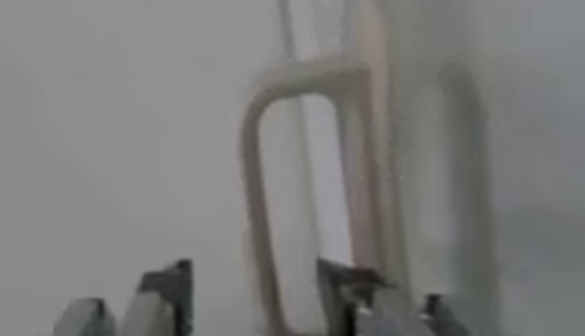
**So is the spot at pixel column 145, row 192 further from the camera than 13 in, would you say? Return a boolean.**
true

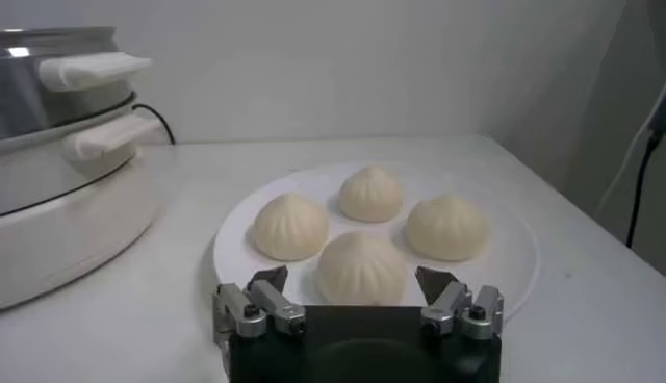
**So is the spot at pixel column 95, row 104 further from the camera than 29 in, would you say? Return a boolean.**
false

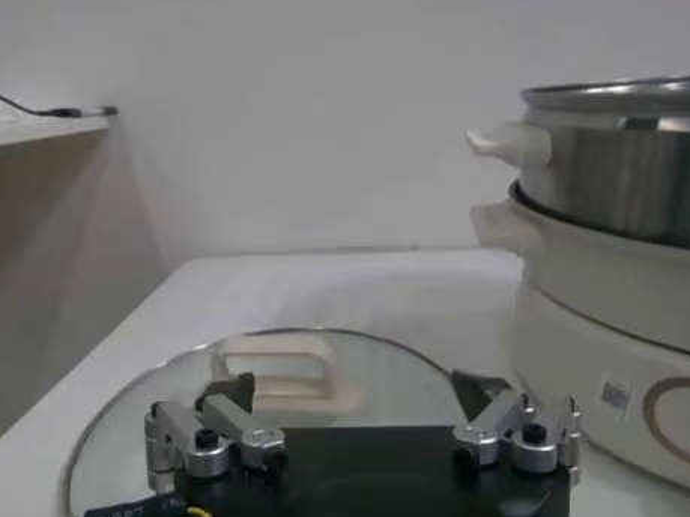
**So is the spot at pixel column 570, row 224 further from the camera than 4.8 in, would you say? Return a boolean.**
true

